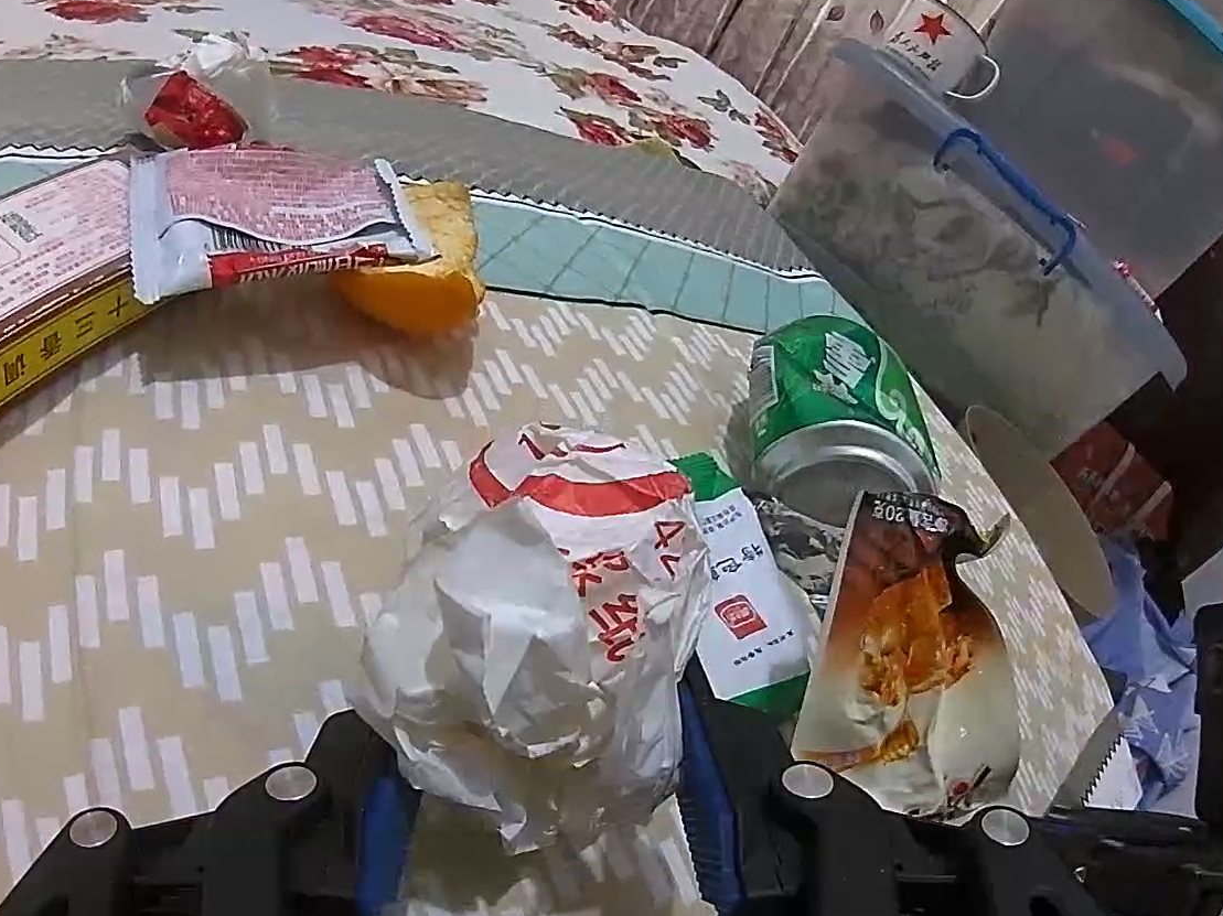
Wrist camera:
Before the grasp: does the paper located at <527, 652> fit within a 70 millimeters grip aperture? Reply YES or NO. YES
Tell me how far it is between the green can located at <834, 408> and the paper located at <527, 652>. around 169 millimeters
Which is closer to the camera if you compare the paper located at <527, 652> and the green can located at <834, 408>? the paper
